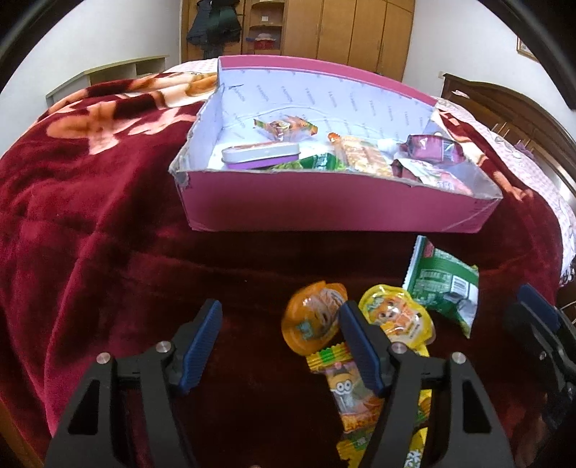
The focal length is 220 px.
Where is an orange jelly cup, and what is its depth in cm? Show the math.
Location: (309, 320)
Opposite edges: (285, 309), (339, 325)
Size in pixels = √((339 - 285)² + (325 - 309)²) = 56 px
True size ≈ 2.9 cm
Distance = focal length × true size / size in pixels = 220 × 2.9 / 56 = 11.4 cm
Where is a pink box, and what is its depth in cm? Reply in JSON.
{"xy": [324, 205], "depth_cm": 12.1}
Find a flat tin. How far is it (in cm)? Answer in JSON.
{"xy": [260, 153], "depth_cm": 14.4}
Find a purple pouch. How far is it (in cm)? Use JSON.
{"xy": [430, 147], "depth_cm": 16.3}
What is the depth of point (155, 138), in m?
0.176
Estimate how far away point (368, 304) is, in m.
0.117
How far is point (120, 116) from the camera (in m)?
0.225
